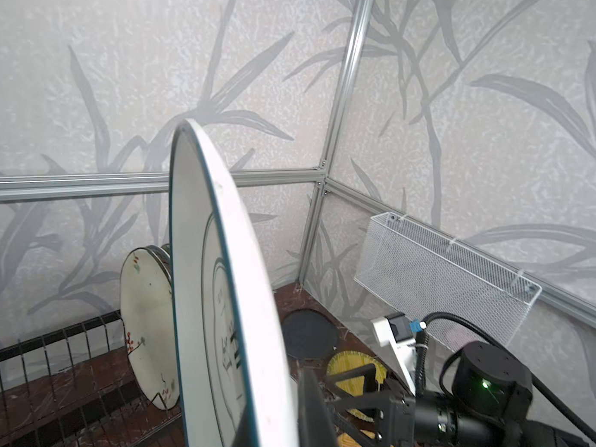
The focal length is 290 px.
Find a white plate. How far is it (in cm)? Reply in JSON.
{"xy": [147, 314], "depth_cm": 42.1}
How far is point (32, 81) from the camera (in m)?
0.450
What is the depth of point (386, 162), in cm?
80.3
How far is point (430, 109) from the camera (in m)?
0.699
